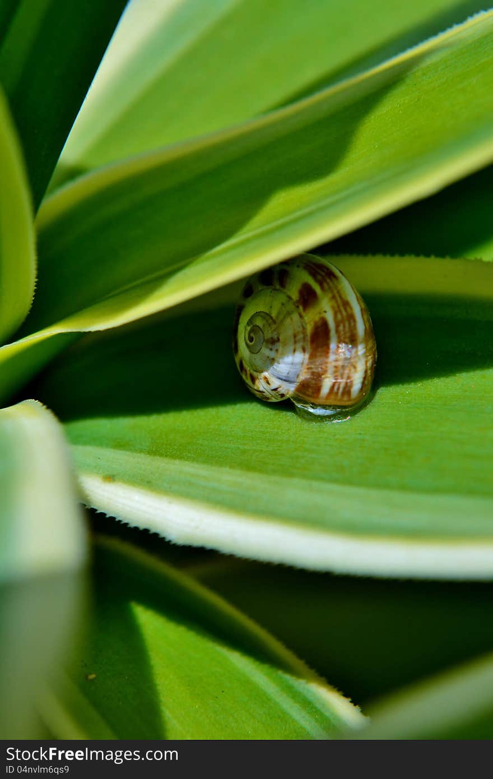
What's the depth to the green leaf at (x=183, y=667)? 4.2 inches.
